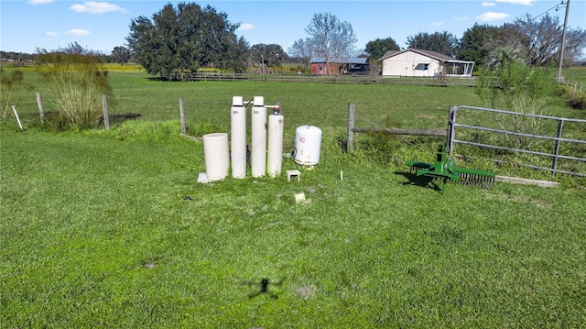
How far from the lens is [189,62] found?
42188 mm

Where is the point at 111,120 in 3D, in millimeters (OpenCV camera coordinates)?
(-6247, -1511, 12984)

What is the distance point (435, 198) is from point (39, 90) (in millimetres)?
25486

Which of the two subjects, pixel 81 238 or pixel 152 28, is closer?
pixel 81 238

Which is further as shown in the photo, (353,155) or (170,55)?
(170,55)

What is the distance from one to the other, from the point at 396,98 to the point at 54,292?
2083 centimetres

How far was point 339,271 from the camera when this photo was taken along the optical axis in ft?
12.4

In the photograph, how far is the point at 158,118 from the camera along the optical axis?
14336 millimetres

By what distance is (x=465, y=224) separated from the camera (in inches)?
192

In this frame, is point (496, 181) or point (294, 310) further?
point (496, 181)

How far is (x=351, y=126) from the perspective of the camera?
818 centimetres

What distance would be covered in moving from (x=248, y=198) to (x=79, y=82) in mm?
8303

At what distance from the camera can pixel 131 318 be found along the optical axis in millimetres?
3113

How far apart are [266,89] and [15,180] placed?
2319 cm

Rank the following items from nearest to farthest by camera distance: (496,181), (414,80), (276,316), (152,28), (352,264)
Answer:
1. (276,316)
2. (352,264)
3. (496,181)
4. (414,80)
5. (152,28)

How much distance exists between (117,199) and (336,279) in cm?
379

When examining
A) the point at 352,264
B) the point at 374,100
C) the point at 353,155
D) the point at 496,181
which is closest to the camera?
the point at 352,264

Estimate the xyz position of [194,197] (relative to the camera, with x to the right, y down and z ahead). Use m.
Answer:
(-1.52, 0.51, 5.83)

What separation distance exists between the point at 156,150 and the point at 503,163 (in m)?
7.55

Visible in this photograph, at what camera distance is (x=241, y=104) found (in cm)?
650

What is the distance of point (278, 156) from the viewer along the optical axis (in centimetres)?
681

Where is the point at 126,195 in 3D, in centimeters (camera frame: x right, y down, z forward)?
(-261, 49, 593)

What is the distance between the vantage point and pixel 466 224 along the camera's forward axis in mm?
4891
